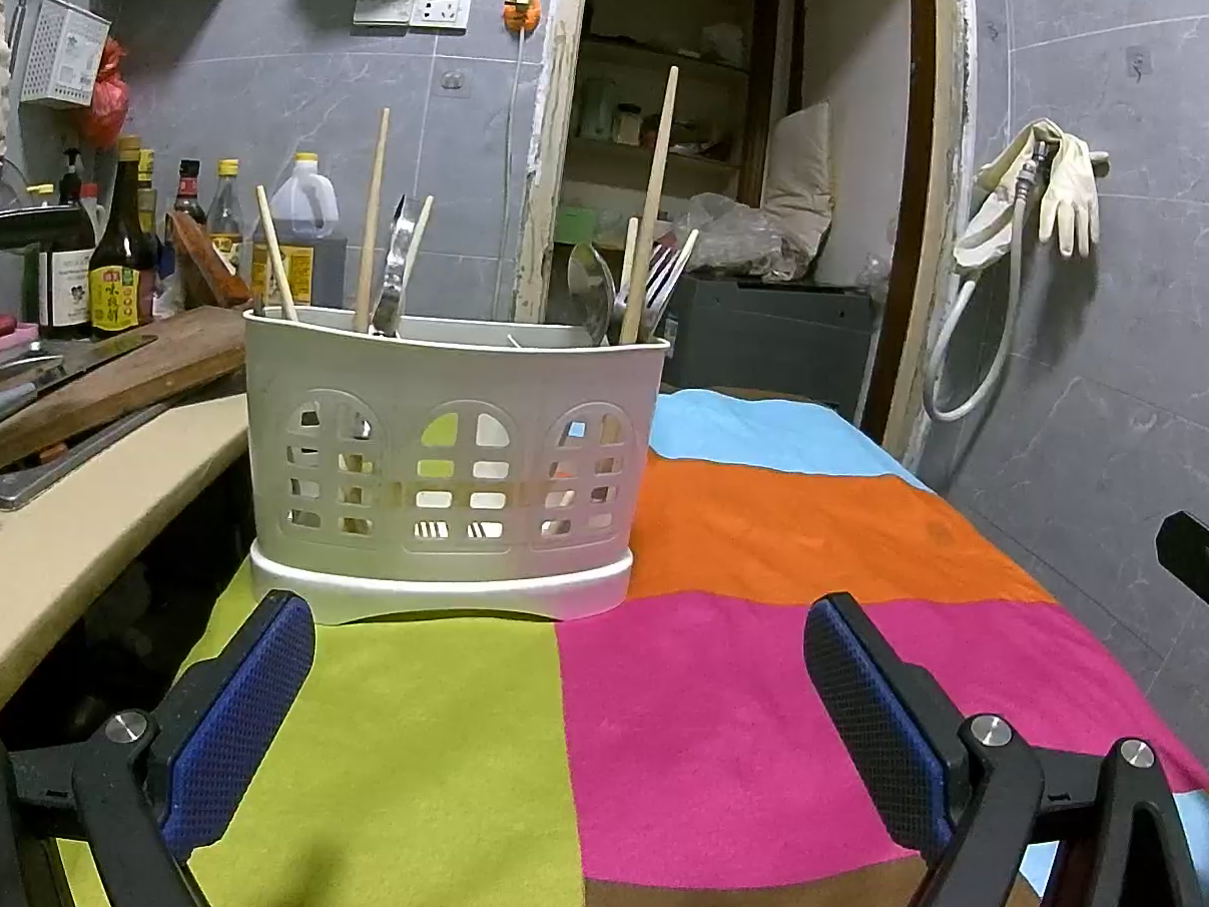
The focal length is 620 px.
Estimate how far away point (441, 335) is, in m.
0.294
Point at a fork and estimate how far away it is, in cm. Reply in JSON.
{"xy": [666, 275], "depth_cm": 29.6}
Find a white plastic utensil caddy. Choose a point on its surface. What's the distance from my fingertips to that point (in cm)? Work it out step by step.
Where the fingertips would meet: pixel (552, 584), depth ≈ 13.1 cm
White plastic utensil caddy: pixel (449, 449), depth ≈ 23.6 cm
Ahead = object depth - fingertip depth = 23.6 - 13.1 = 10.5 cm
Right of the fingertips ≈ -4.0 cm
Down from the fingertips ≈ -2.5 cm
Total distance = sqrt(ahead^2 + right^2 + down^2) = sqrt(10.5^2 + (-4.0)^2 + (-2.5)^2) = 11.5 cm
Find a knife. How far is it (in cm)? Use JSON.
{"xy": [80, 378], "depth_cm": 44.6}
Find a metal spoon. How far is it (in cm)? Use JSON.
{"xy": [593, 294], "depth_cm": 28.4}
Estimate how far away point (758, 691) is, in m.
0.234
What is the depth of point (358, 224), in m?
0.831
